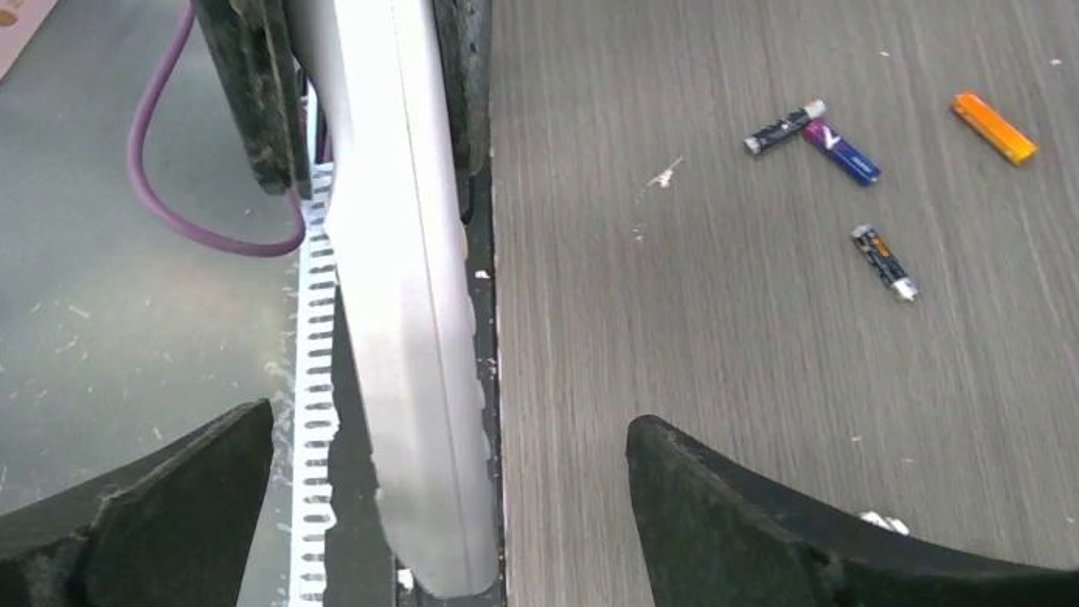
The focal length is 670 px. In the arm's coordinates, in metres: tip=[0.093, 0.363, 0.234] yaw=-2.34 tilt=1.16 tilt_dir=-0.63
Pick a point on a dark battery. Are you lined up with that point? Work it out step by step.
Dark battery: pixel (870, 242)
Going straight down, the gripper lands at: (446, 421)
Gap right in the image ≈ 0.150 m
Gap up in the image ≈ 0.112 m
Image right, in the arm's axes = (cos(yaw), sin(yaw)) = (cos(-2.34), sin(-2.34)) = (-0.696, -0.718)
Image up, in the arm's axes = (-sin(yaw), cos(yaw)) = (0.718, -0.696)
Move = gap right × image right + gap up × image up = 0.150 × (-0.696, -0.718) + 0.112 × (0.718, -0.696) = (-0.024, -0.186) m
Target = tip + move = (0.093, 0.363) + (-0.024, -0.186) = (0.069, 0.177) m
Distance to move = √((-0.024)² + (-0.186)²) = 0.188 m
Lined up (within 0.02 m)? 0.188 ≥ 0.02, so no
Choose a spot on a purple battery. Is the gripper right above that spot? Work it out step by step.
Purple battery: pixel (820, 134)
Going straight down, the gripper lands at: (446, 421)
Gap right in the image ≈ 0.135 m
Gap up in the image ≈ 0.174 m
Image right, in the arm's axes = (cos(yaw), sin(yaw)) = (cos(-2.34), sin(-2.34)) = (-0.696, -0.718)
Image up, in the arm's axes = (-sin(yaw), cos(yaw)) = (0.718, -0.696)
Move = gap right × image right + gap up × image up = 0.135 × (-0.696, -0.718) + 0.174 × (0.718, -0.696) = (0.031, -0.218) m
Target = tip + move = (0.093, 0.363) + (0.031, -0.218) = (0.124, 0.145) m
Distance to move = √(0.031² + (-0.218)²) = 0.220 m
Lined up (within 0.02 m)? 0.220 ≥ 0.02, so no
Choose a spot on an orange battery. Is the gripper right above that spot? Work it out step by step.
Orange battery: pixel (971, 109)
Going straight down, the gripper lands at: (446, 421)
Gap right in the image ≈ 0.202 m
Gap up in the image ≈ 0.175 m
Image right, in the arm's axes = (cos(yaw), sin(yaw)) = (cos(-2.34), sin(-2.34)) = (-0.696, -0.718)
Image up, in the arm's axes = (-sin(yaw), cos(yaw)) = (0.718, -0.696)
Move = gap right × image right + gap up × image up = 0.202 × (-0.696, -0.718) + 0.175 × (0.718, -0.696) = (-0.015, -0.267) m
Target = tip + move = (0.093, 0.363) + (-0.015, -0.267) = (0.078, 0.096) m
Distance to move = √((-0.015)² + (-0.267)²) = 0.267 m
Lined up (within 0.02 m)? 0.267 ≥ 0.02, so no
